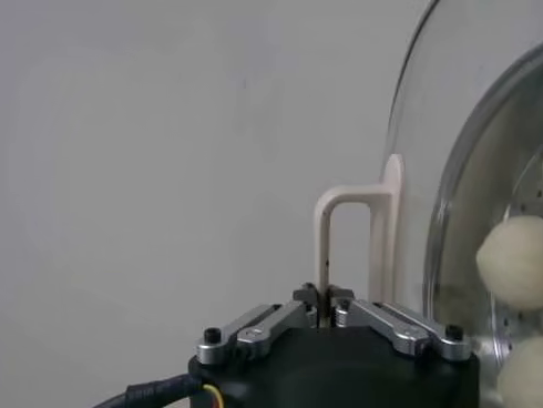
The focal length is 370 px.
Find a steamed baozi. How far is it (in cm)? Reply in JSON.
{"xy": [521, 262], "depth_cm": 27.8}
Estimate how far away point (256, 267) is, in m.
0.551
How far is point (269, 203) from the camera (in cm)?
53.4
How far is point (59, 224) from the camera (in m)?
0.545
